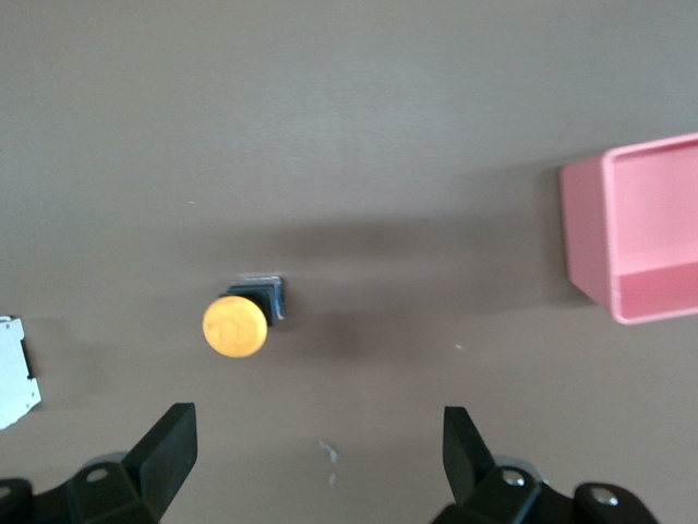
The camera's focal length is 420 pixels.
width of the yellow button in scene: 4.0 centimeters.
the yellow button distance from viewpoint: 25.8 centimeters.
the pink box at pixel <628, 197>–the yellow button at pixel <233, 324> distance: 30.3 centimeters.
